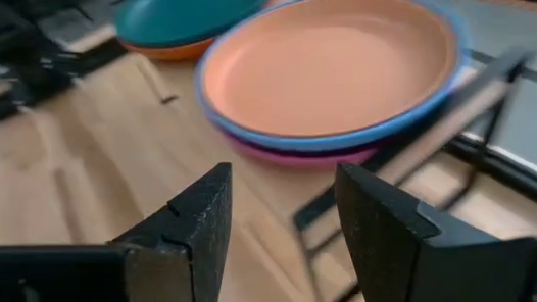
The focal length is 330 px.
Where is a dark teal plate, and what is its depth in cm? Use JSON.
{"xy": [182, 11], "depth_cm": 40.4}
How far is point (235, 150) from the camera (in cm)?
25.5
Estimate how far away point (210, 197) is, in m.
0.079
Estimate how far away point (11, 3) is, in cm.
83.7
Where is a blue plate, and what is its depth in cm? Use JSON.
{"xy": [336, 142], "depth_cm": 18.7}
